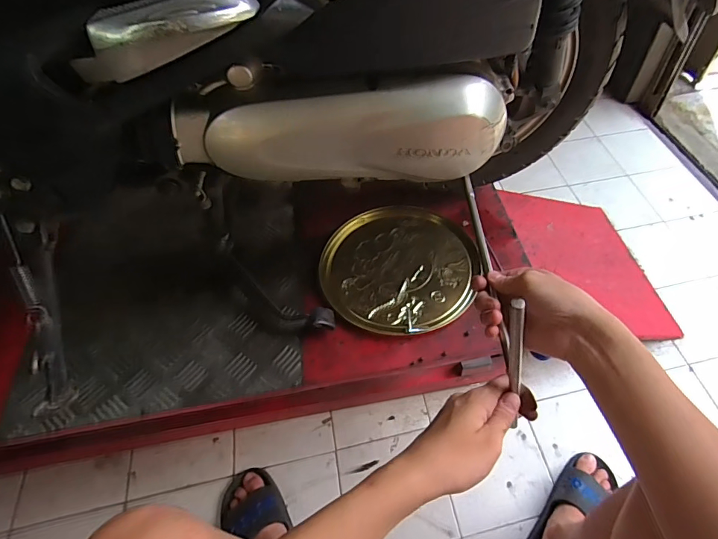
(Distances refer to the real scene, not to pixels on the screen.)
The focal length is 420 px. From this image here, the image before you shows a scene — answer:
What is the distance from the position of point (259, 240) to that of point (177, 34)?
1.593 ft

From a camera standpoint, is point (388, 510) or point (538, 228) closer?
point (388, 510)

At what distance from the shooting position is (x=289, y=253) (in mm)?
749

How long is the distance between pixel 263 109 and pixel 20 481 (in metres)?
0.906

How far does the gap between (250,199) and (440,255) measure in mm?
368

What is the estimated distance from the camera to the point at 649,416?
29.5 centimetres

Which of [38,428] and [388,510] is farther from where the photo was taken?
[38,428]

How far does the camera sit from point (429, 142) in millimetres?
469

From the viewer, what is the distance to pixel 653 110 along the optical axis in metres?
1.438

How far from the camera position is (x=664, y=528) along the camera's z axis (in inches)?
10.93

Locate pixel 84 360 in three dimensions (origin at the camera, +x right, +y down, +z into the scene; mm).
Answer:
(-388, 131, 647)

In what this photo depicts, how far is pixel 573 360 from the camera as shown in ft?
1.131

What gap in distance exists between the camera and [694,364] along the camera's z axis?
86.4cm

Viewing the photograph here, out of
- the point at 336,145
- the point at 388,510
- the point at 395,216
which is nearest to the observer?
the point at 388,510

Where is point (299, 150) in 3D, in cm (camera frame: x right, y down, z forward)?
(-6.5, -13.4, 48.3)

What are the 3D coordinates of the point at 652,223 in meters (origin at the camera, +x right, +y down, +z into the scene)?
(0.835, -0.130, 1.113)

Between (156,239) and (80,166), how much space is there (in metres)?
0.362

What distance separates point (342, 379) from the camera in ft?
1.988

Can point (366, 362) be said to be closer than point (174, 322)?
Yes

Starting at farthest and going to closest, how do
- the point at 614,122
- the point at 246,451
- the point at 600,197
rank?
1. the point at 614,122
2. the point at 600,197
3. the point at 246,451

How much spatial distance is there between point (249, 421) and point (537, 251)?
2.384ft

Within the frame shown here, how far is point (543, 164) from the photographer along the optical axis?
1.289 m

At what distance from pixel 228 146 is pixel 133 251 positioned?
43.1 cm
